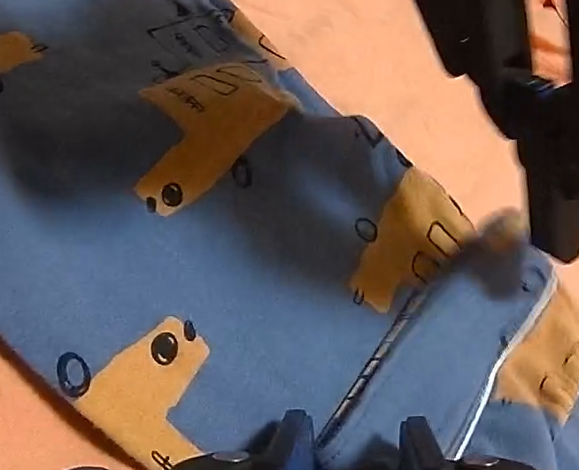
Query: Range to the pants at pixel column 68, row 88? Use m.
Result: 0.201 metres.
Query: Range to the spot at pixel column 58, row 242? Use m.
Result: 0.167 metres.
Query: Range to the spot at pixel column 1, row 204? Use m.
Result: 0.163 metres.
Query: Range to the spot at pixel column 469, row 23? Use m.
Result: 0.169 metres.
